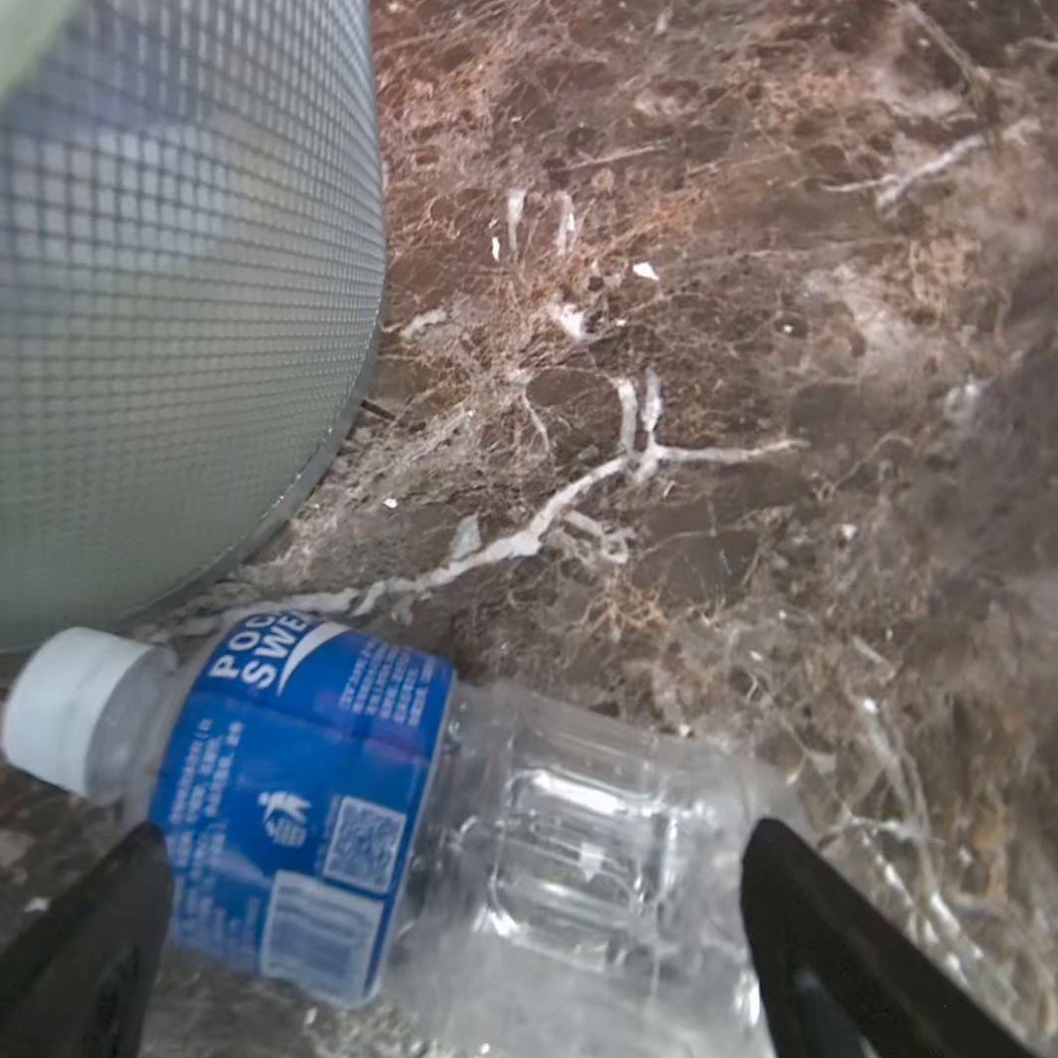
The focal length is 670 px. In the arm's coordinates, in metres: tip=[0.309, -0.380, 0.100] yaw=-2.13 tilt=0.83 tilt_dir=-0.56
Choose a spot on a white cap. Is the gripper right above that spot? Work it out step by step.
White cap: at (55, 700)
Spot straight below the gripper: (445, 809)
Error right in the picture ≈ -0.076 m
Error up in the picture ≈ 0.022 m
Picture right, in the arm's axes = (cos(yaw), sin(yaw)) = (cos(-2.13), sin(-2.13)) = (-0.531, -0.848)
Picture up, in the arm's axes = (-sin(yaw), cos(yaw)) = (0.848, -0.531)
Move = error right * picture right + error up * picture up = -0.076 * (-0.531, -0.848) + 0.022 * (0.848, -0.531) = (0.059, 0.053) m
Target = tip + move = (0.309, -0.380) + (0.059, 0.053) = (0.368, -0.327) m
Distance to move = sqrt(0.059^2 + 0.053^2) = 0.079 m
Lined up (within 0.02 m)? 0.079 >= 0.02, so no
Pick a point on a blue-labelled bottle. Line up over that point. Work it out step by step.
Blue-labelled bottle: at (472, 853)
Spot straight below the gripper: (445, 809)
Error right in the picture ≈ 0.007 m
Error up in the picture ≈ -0.010 m
Picture right, in the arm's axes = (cos(yaw), sin(yaw)) = (cos(-2.13), sin(-2.13)) = (-0.531, -0.848)
Picture up, in the arm's axes = (-sin(yaw), cos(yaw)) = (0.848, -0.531)
Move = error right * picture right + error up * picture up = 0.007 * (-0.531, -0.848) + (-0.010) * (0.848, -0.531) = (-0.012, -0.001) m
Target = tip + move = (0.309, -0.380) + (-0.012, -0.001) = (0.297, -0.381) m
Distance to move = sqrt((-0.012)^2 + (-0.001)^2) = 0.012 m
Lined up to begin with (within 0.02 m)? 0.012 < 0.02, so yes
